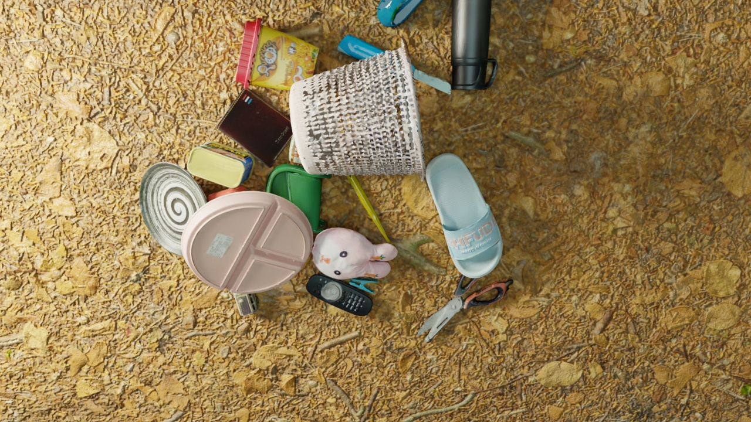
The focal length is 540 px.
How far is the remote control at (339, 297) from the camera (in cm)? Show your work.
Edges: (308, 280), (371, 308)
Actual span across the view ~ 13.6 cm
Span in the image = sqrt((371 - 308)**2 + (308 - 280)**2) = 69 px
Distance = focal length * actual span / span in the image = 540 * 13.6 / 69 = 106.4 cm
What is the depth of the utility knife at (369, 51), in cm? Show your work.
Edges: (340, 41), (451, 88)
Actual span across the view ~ 21.2 cm
Span in the image = sqrt((451 - 340)**2 + (88 - 41)**2) = 121 px
Distance = focal length * actual span / span in the image = 540 * 21.2 / 121 = 94.6 cm
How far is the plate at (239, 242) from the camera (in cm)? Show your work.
Edges: (181, 242), (313, 242)
Actual span across the view ~ 23.3 cm
Span in the image = 313 - 181 = 132 px
Distance = focal length * actual span / span in the image = 540 * 23.3 / 132 = 95.3 cm
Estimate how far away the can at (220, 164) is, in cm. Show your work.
Edges: (189, 154), (250, 174)
Actual span across the view ~ 11.5 cm
Span in the image = sqrt((250 - 189)**2 + (174 - 154)**2) = 64 px
Distance = focal length * actual span / span in the image = 540 * 11.5 / 64 = 97.0 cm
